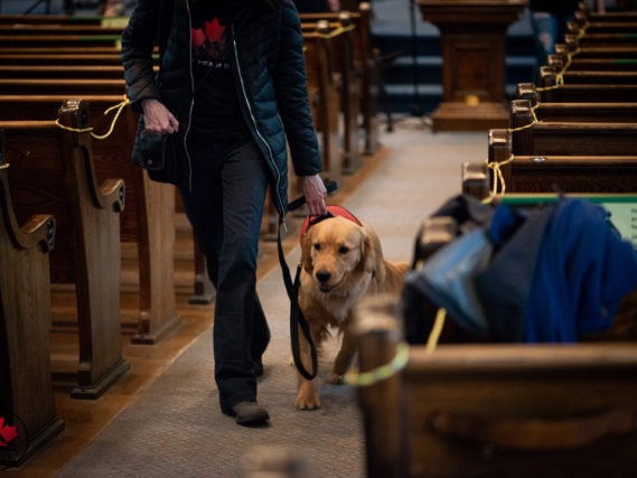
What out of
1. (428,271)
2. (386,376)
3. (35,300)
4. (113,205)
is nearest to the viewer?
(386,376)

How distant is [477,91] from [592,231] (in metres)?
12.8

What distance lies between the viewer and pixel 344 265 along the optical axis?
17.4ft

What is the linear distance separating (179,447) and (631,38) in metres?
5.31

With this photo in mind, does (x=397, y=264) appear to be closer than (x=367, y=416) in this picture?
No

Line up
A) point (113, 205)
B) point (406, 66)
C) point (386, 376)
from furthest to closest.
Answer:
1. point (406, 66)
2. point (113, 205)
3. point (386, 376)

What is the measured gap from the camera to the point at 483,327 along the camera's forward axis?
260cm

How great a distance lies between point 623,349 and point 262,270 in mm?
6316

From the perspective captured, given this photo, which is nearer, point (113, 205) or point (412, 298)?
point (412, 298)

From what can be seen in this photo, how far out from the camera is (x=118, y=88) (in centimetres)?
696

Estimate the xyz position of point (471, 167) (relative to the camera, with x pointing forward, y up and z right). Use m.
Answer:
(3.55, 0.16, 0.33)

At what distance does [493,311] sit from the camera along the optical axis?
2.55 meters

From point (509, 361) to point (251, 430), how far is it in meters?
3.14

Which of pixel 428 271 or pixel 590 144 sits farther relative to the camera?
pixel 590 144

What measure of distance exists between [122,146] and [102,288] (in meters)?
0.84

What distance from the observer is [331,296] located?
5.47 m

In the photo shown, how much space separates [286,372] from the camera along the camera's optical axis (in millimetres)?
6094

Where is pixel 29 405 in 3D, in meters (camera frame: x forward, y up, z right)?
(5.00, -0.51, -0.89)

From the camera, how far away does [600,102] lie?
691 centimetres

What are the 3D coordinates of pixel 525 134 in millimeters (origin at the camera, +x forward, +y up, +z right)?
(5219, 334, 664)

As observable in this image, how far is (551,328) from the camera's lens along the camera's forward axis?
260cm

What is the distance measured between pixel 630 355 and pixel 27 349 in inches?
124

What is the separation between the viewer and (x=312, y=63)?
1036 centimetres
